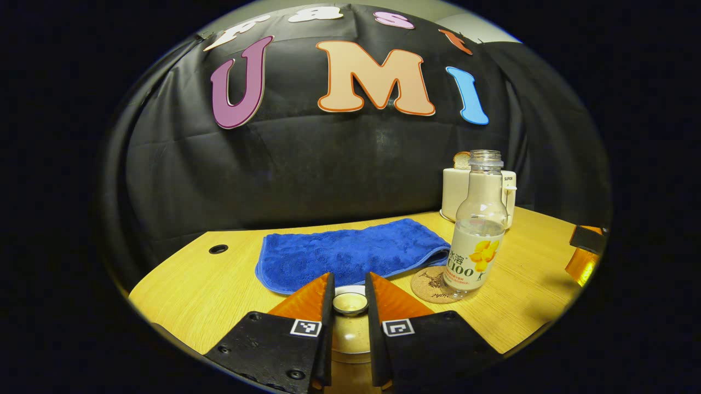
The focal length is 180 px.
Prompt: What's the z-distance of the cork coaster at (x=428, y=284) from the camera? Give it in inches.
Response: 7.7 inches.

Prompt: What's the z-distance of the folded blue towel at (x=350, y=253) from the camera? Give it in inches.
Response: 10.3 inches.

Prompt: What's the z-distance of the spot at pixel (x=223, y=142) from the camera? Give it in inches.
Response: 14.5 inches.

Prompt: What's the z-distance of the spot at pixel (x=305, y=313) from the camera? Give it in inches.
Response: 3.2 inches.

Prompt: What's the z-distance of the spot at pixel (x=388, y=154) from the camera? Give it in inches.
Response: 17.2 inches.

Prompt: What's the z-distance of the spot at pixel (x=294, y=90) from the camera? Give it in inches.
Response: 13.6 inches.

Prompt: Of the spot at pixel (x=263, y=289) and the spot at pixel (x=478, y=211), which one is farther from the camera?
Response: The spot at pixel (x=263, y=289).

